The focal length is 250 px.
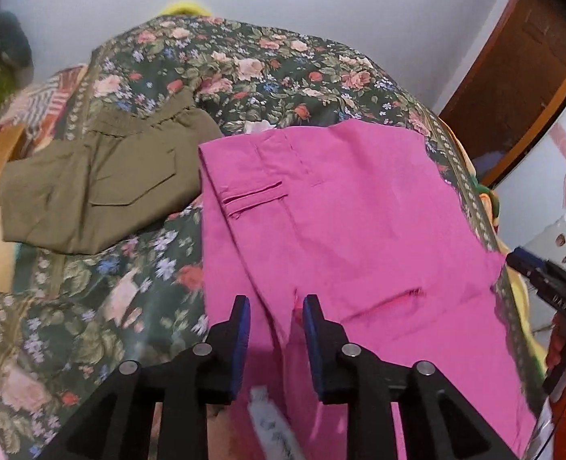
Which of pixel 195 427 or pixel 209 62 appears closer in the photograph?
pixel 195 427

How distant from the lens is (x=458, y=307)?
7.39 inches

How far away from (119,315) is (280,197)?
0.516ft

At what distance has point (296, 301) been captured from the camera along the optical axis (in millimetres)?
143

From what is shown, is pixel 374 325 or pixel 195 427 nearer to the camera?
pixel 195 427

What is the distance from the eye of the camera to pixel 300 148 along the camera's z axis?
21.5cm

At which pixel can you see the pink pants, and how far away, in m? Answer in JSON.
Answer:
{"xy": [336, 231], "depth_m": 0.187}

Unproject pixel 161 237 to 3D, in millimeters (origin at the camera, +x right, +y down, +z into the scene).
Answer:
(-100, 6, 188)

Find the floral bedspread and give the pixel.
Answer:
(122, 303)

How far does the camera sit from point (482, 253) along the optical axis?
24.1 centimetres

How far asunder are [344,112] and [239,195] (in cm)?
21.1

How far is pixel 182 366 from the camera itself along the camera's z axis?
6.5 cm

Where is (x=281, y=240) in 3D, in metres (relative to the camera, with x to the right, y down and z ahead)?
(-0.001, 0.007, 0.168)

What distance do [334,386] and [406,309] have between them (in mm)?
134

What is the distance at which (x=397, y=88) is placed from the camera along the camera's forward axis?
414 mm

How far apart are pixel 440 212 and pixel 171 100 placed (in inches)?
15.08

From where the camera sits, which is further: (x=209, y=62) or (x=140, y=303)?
(x=209, y=62)

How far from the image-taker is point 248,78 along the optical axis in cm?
37.3

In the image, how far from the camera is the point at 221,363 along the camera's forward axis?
73 millimetres

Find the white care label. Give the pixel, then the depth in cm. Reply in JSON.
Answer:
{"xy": [280, 445], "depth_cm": 8.8}
